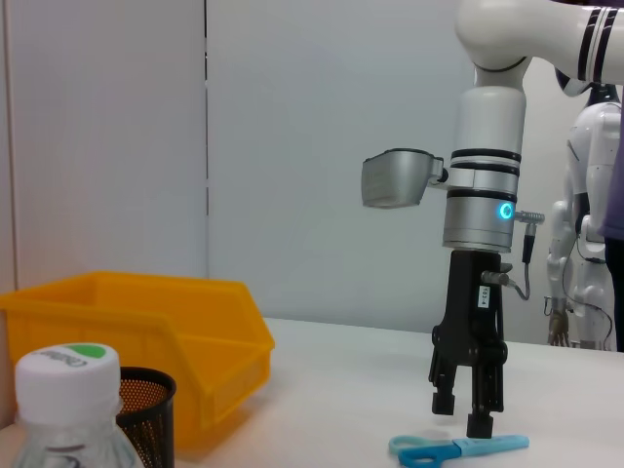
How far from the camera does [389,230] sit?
2.908 feet

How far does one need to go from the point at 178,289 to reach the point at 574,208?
171.9 cm

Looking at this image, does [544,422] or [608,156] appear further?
[608,156]

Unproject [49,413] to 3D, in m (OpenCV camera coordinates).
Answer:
(-0.080, 0.056, 0.188)

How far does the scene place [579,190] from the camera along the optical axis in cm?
194.9

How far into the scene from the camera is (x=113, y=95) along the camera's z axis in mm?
698

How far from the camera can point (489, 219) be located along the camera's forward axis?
485mm

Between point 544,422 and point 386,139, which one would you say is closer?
point 544,422

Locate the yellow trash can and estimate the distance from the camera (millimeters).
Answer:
[147,332], 486 millimeters

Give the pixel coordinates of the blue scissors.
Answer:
(458, 448)

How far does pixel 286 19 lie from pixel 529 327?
1.993 metres

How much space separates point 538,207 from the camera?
95.05 inches

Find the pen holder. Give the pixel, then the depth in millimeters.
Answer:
(147, 410), 339 millimeters

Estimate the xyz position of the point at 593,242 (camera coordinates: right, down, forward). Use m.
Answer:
(0.828, 0.016, 1.726)

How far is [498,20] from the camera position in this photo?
1.574ft

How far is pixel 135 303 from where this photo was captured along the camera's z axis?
640 millimetres

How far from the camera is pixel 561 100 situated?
7.667 ft

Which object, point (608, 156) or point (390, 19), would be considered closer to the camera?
point (390, 19)

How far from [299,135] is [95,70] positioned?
330mm

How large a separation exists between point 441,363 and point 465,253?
11.2cm
